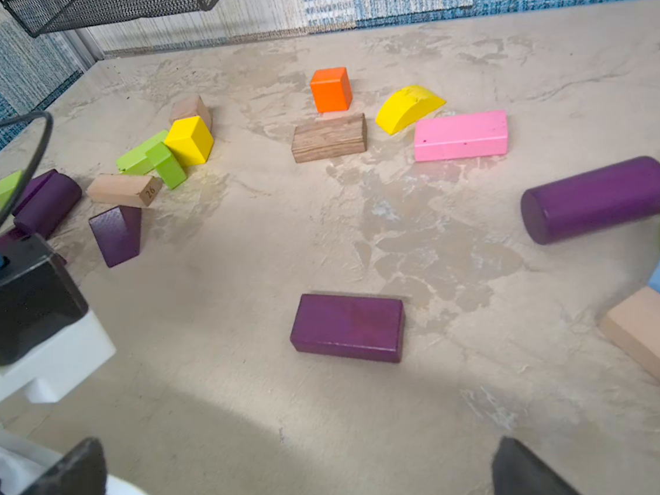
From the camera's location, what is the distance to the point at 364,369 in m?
0.21

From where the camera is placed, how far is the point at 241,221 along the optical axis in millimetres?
308

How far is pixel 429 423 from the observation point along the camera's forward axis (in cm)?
19.3

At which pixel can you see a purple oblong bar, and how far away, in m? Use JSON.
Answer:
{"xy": [347, 326], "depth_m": 0.216}

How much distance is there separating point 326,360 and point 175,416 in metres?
0.09

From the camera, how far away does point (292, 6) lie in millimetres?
495

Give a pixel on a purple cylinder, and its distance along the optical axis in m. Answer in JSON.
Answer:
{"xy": [597, 198], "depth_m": 0.212}

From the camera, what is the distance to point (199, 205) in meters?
0.33

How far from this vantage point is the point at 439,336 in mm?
217

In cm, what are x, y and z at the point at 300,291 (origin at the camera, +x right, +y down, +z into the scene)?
(-2.0, 2.7, 25.5)

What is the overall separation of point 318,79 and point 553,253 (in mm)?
225

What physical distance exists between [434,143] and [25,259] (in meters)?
0.25

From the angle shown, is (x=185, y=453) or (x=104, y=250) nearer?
(x=185, y=453)

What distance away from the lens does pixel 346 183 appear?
0.30 m

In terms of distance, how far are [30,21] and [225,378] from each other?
0.55 meters

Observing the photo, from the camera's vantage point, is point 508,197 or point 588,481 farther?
point 508,197

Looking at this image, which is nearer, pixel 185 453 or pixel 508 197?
pixel 185 453

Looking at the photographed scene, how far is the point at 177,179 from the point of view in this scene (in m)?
0.35

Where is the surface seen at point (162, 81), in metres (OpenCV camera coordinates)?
(-0.224, -0.206, 0.506)
